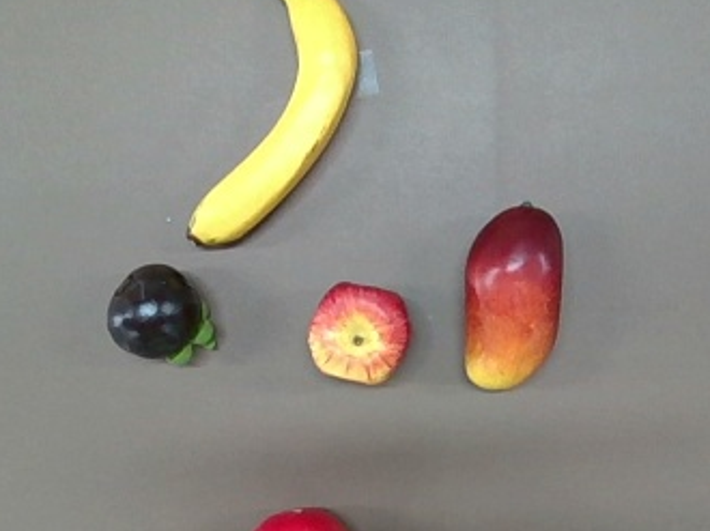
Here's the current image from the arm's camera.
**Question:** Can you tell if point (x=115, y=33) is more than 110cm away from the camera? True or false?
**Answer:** false

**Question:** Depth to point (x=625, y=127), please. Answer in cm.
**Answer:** about 56.2cm

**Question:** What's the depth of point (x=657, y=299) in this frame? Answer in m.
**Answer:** about 0.563m

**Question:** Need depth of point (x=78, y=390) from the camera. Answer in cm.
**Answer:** about 60.1cm

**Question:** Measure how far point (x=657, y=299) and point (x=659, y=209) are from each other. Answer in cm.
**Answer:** about 6.2cm

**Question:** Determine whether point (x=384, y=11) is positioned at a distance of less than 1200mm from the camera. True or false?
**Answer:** true

